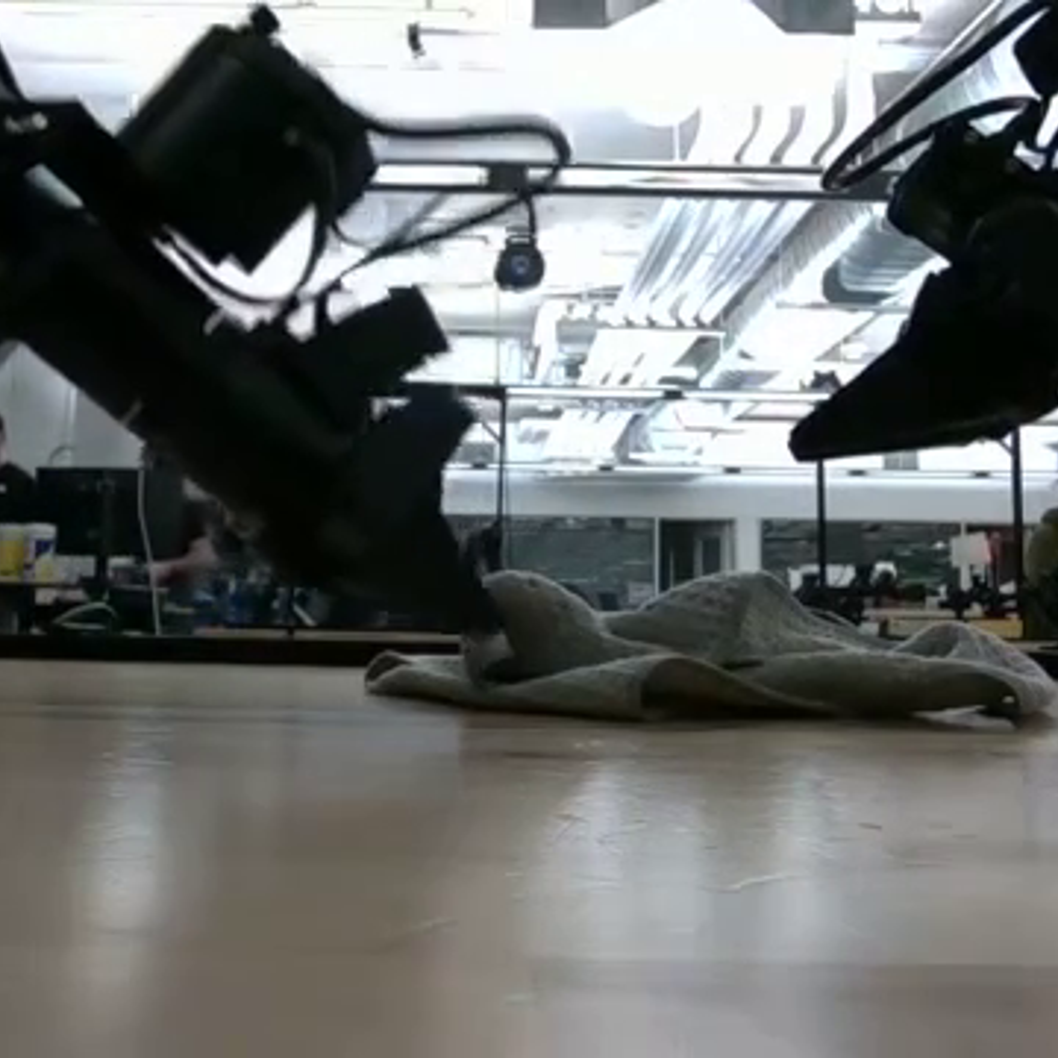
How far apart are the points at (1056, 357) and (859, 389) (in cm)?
8.5
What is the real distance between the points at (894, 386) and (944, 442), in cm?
5.7
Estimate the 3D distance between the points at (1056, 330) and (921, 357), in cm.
7.5
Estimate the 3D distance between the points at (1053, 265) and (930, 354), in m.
0.07
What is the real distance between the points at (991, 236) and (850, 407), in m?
0.09
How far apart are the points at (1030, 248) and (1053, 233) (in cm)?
0.8
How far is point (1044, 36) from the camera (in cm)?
37.5
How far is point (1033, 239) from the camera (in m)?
0.30
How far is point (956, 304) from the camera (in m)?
0.35
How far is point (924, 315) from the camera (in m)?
0.36
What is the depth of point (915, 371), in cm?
37.3
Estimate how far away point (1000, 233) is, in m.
0.30
